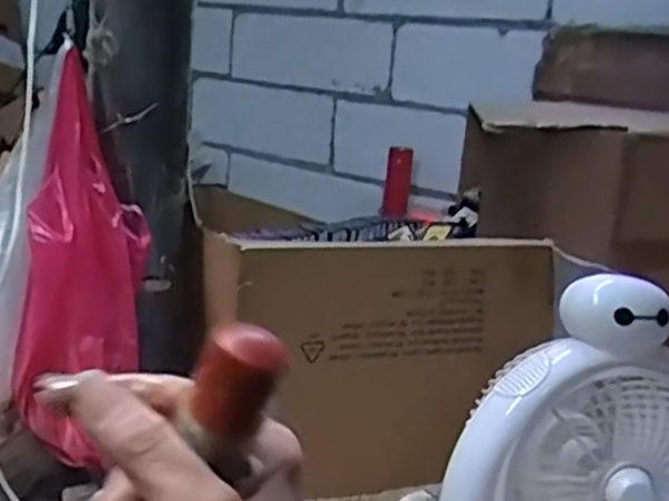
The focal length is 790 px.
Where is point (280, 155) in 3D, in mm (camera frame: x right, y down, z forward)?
(-156, -272, 2273)

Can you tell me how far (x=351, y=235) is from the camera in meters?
1.742

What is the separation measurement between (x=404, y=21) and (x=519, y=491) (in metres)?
1.462

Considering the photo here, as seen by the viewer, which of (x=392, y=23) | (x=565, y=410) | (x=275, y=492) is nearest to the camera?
(x=275, y=492)

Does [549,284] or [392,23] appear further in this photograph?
[392,23]

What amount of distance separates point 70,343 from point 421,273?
1.166 feet

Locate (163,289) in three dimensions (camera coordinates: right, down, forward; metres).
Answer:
(-0.157, 0.036, 0.727)

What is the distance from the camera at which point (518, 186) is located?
47.07 inches

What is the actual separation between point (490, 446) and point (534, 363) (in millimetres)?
73

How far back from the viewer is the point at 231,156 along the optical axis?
7.800 ft

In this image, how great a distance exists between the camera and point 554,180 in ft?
3.649

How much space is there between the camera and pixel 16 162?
2.217 feet

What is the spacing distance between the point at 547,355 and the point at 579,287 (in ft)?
0.203

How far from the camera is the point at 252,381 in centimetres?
24.5

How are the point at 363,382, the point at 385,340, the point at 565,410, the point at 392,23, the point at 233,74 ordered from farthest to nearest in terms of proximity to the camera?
the point at 233,74, the point at 392,23, the point at 363,382, the point at 385,340, the point at 565,410

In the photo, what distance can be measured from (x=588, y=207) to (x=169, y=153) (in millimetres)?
647

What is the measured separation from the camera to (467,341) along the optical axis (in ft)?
2.760

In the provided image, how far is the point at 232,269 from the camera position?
2.339ft

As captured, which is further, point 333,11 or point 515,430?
point 333,11

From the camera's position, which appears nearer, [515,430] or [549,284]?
[515,430]

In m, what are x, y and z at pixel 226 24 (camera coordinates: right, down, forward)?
(-0.311, -0.654, 2.293)

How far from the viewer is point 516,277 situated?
846mm

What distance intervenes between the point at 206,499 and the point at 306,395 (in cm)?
72.6
